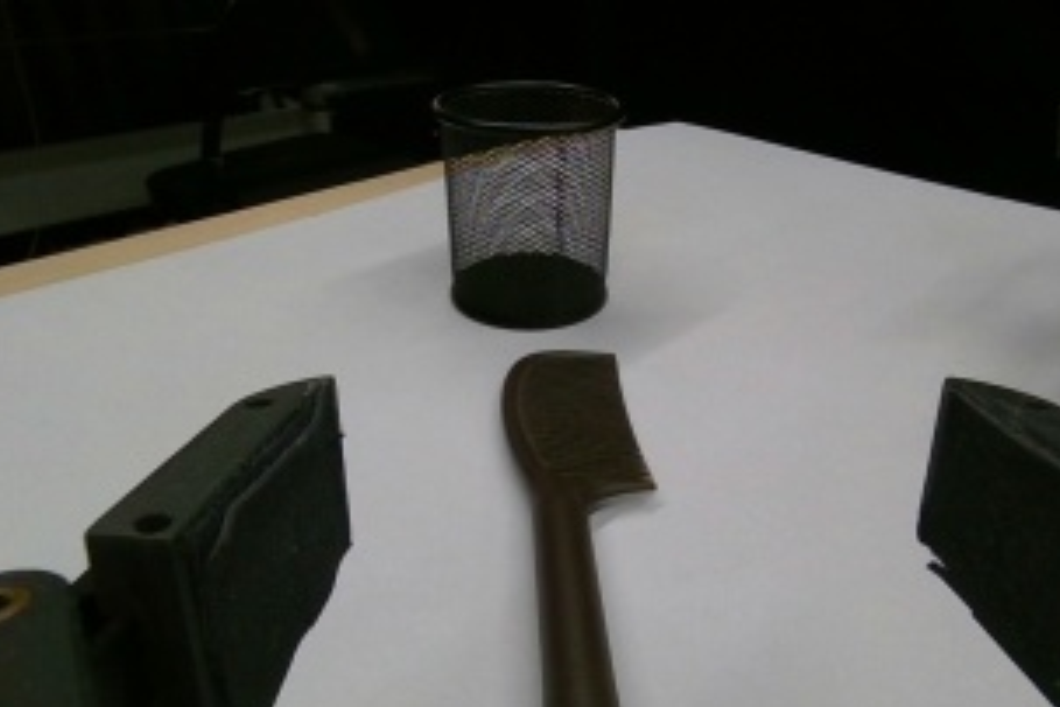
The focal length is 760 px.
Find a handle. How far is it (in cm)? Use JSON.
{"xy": [578, 691], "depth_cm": 18.4}
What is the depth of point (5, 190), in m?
1.381
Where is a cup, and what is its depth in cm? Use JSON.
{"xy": [530, 131], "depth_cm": 32.1}
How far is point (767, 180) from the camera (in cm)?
59.5
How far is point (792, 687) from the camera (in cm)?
21.2
